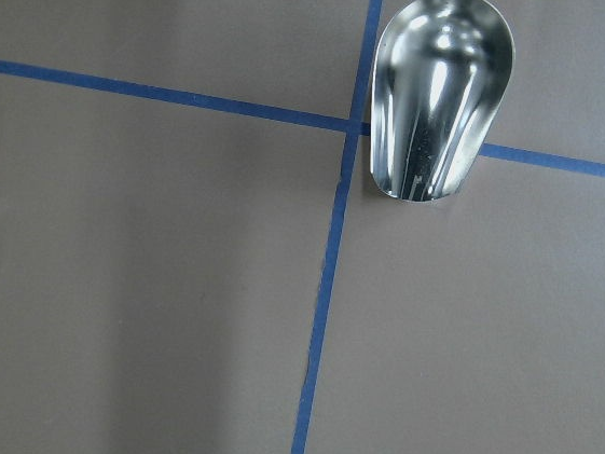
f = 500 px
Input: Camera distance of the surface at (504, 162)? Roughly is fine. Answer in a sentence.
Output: Relative to the camera, the surface at (504, 162) sits at a depth of 389 mm.
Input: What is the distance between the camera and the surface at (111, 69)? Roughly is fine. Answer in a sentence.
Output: From the viewpoint of this photo, the surface at (111, 69) is 384 mm away.
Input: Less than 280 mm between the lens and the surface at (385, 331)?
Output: no
